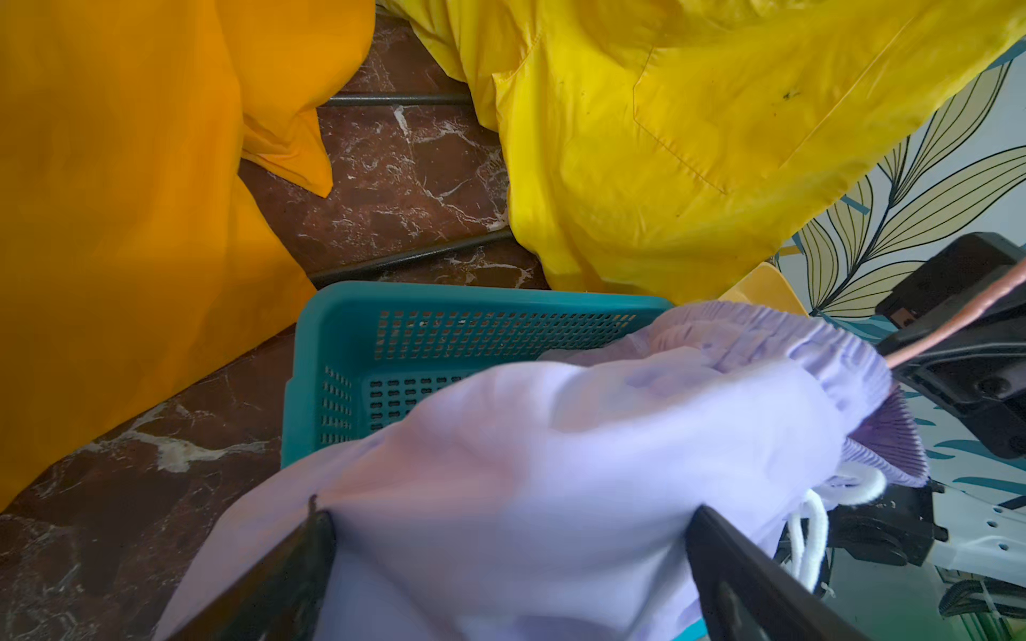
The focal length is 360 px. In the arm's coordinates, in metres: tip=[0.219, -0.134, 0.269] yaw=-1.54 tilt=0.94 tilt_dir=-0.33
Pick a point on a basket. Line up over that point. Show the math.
Basket: pixel (390, 341)
Going straight down, the gripper lands at: (383, 491)
Offset right in the image ≈ -0.015 m
Offset up in the image ≈ 0.110 m
Image right, in the arm's axes = (cos(yaw), sin(yaw)) = (cos(-1.54), sin(-1.54)) = (0.031, -1.000)
Image up, in the arm's axes = (-sin(yaw), cos(yaw)) = (1.000, 0.031)
Move = offset right * image right + offset up * image up = -0.015 * (0.031, -1.000) + 0.110 * (1.000, 0.031) = (0.110, 0.018) m
New position = tip + move = (0.219, -0.134) + (0.110, 0.018) = (0.329, -0.116) m
Length of the move = sqrt(0.110^2 + 0.018^2) = 0.111 m
Lined up already (within 0.02 m)? 0.111 >= 0.02, so no
